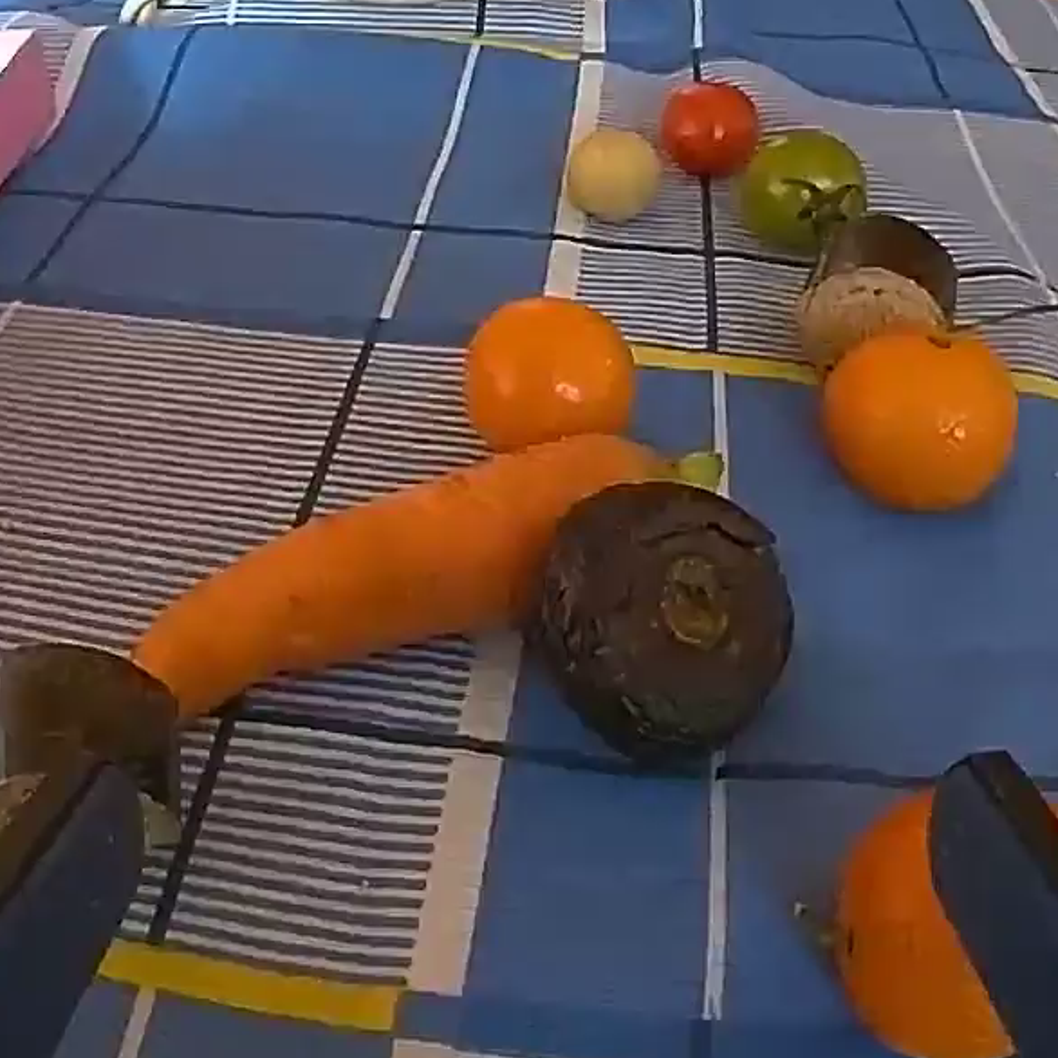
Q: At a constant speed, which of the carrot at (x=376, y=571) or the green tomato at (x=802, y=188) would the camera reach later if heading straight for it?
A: The green tomato
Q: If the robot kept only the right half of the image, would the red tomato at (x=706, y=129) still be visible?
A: Yes
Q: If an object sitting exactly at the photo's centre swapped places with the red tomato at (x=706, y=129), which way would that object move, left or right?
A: Right
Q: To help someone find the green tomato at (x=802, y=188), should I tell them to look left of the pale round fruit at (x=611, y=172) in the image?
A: No
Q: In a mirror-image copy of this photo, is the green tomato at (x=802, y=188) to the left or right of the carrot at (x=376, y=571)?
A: Left
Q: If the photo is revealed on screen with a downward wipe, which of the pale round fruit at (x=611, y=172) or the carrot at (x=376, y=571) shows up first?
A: The pale round fruit
